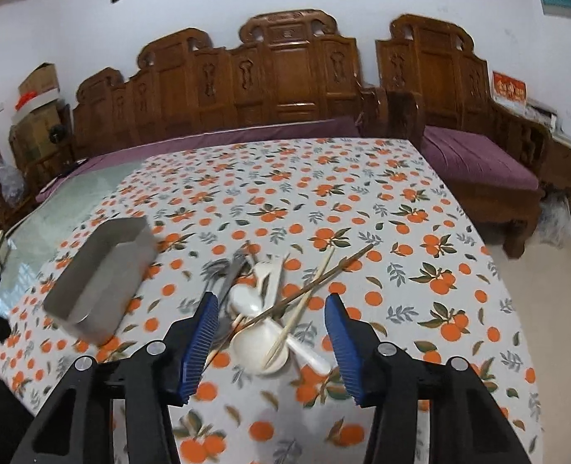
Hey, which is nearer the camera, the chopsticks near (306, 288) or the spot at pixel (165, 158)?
The chopsticks near (306, 288)
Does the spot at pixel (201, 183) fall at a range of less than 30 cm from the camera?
No
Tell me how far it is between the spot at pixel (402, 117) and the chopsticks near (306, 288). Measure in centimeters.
83.4 cm
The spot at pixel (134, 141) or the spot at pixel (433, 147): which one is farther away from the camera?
The spot at pixel (134, 141)
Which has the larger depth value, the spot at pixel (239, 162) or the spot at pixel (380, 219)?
The spot at pixel (239, 162)
